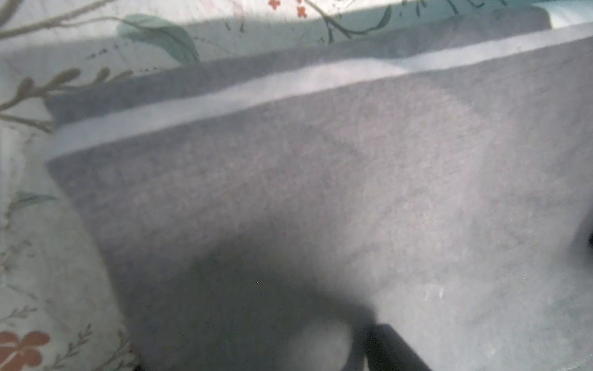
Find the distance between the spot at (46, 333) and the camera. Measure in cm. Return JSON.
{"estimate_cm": 7.8}
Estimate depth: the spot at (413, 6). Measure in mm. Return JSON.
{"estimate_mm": 120}
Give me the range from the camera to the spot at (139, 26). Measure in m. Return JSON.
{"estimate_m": 0.077}
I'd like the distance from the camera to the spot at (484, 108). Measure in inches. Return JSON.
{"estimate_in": 4.2}
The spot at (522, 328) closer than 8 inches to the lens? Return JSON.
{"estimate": true}
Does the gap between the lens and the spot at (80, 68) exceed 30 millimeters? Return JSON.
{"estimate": true}
